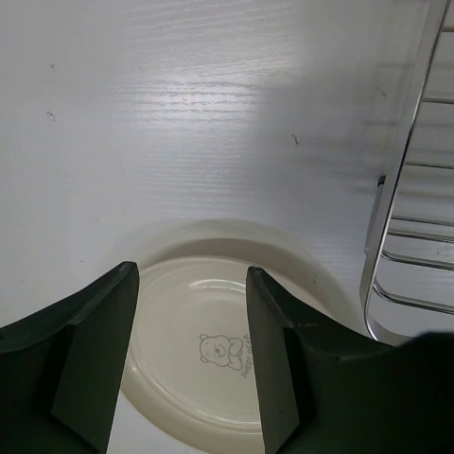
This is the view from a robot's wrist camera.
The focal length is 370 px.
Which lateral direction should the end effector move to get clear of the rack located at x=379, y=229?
left

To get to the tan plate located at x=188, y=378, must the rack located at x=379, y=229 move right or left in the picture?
left

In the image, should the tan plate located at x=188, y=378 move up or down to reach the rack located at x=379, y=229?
up

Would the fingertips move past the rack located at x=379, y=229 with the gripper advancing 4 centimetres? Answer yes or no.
no

